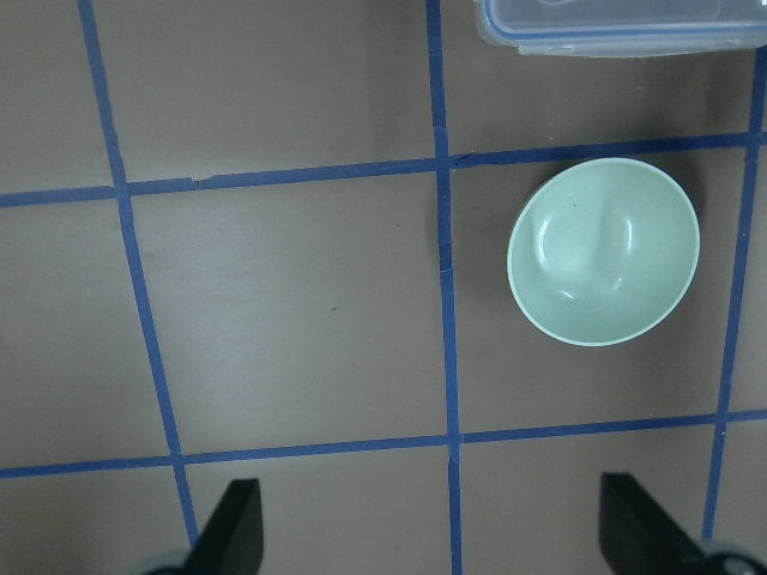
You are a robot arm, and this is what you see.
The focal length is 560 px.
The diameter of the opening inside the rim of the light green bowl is 127 mm.
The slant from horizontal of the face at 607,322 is 71 degrees.
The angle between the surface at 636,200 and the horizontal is 57 degrees.
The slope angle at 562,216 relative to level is 4 degrees.
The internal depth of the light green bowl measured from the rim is 53 mm.
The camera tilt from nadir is 17 degrees.
